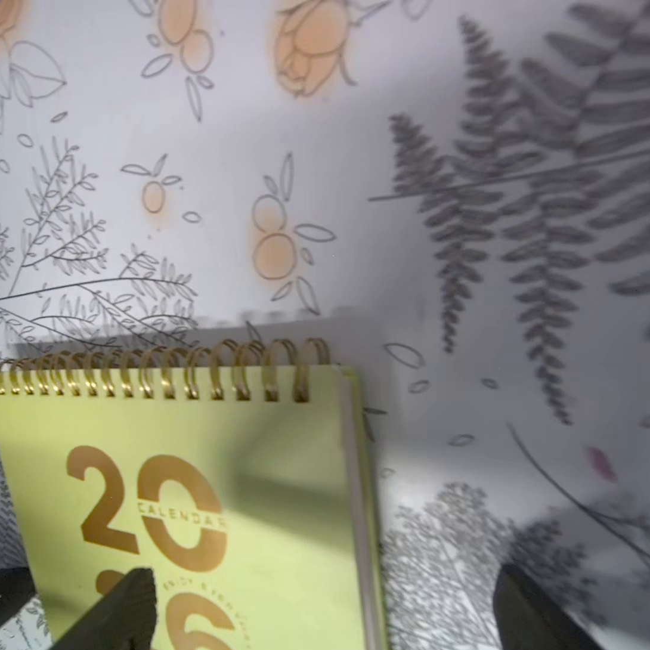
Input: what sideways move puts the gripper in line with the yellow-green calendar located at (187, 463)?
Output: 0.039 m left
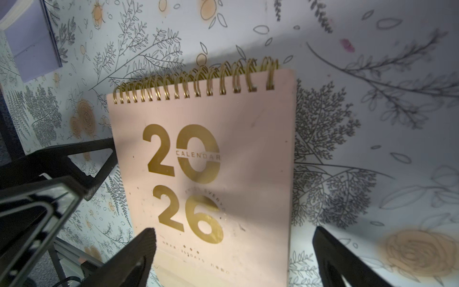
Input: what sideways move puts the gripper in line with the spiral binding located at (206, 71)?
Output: 0.020 m left
